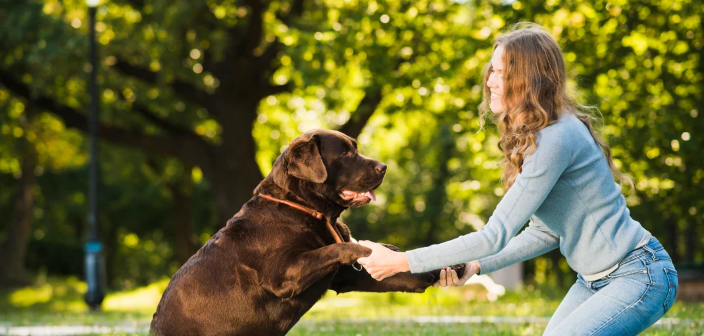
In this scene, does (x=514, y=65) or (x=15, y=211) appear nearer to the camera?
(x=514, y=65)

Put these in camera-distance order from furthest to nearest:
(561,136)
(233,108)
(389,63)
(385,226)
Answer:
(385,226) → (233,108) → (389,63) → (561,136)

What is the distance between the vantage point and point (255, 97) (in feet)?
55.5

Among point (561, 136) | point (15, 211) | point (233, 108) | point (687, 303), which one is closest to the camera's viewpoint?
point (561, 136)

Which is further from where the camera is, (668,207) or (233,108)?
(233,108)

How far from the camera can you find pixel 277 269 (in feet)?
12.0

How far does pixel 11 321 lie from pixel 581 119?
1110 centimetres

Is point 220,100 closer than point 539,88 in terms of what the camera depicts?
No

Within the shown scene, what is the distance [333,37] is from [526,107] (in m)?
9.71

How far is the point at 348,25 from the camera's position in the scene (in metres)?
12.8

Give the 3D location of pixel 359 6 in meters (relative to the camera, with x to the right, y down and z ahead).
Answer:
(0.14, -3.00, 13.70)

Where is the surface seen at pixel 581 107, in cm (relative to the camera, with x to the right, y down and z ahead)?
(121, -32, 388)

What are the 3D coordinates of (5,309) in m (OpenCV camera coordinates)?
(-9.06, 3.69, 19.22)

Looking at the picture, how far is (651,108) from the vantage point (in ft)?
41.2

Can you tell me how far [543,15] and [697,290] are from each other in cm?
502

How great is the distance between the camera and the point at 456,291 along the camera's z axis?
1580 centimetres

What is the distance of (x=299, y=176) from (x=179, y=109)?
600 inches

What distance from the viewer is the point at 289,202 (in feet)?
12.8

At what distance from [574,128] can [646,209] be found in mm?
11258

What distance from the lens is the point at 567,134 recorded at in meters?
3.38

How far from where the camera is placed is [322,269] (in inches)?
144

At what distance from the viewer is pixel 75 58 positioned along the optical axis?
1434cm

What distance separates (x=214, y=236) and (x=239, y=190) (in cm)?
1284
